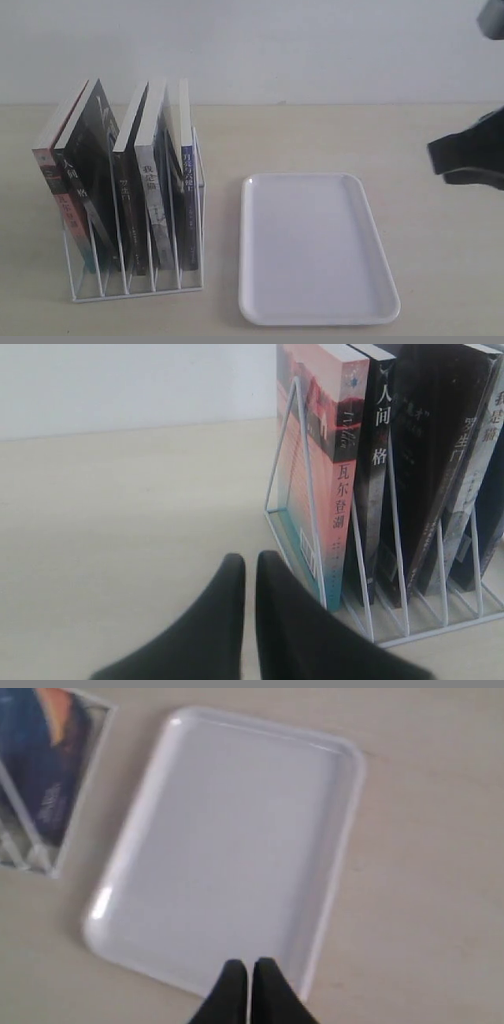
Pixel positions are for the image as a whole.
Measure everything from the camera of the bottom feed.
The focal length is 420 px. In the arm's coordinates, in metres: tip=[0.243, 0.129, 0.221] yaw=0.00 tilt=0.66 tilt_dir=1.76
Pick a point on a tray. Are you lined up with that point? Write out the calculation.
Tray: pixel (229, 843)
Spot straight below the gripper: (286, 1001)
Offset right in the image ~ -0.051 m
Offset up in the image ~ 0.137 m
Image right, in the arm's axes = (cos(yaw), sin(yaw)) = (cos(0.00), sin(0.00)) = (1.000, 0.000)
Image up, in the arm's axes = (-sin(yaw), cos(yaw)) = (0.000, 1.000)
Move = offset right * image right + offset up * image up = -0.051 * (1.000, 0.000) + 0.137 * (0.000, 1.000) = (-0.051, 0.137) m
Goal = tip + move = (0.243, 0.129) + (-0.051, 0.137) = (0.192, 0.266) m
Distance to move = sqrt((-0.051)**2 + 0.137**2) = 0.146 m
Lined up (within 0.02 m)? 0.146 >= 0.02, so no
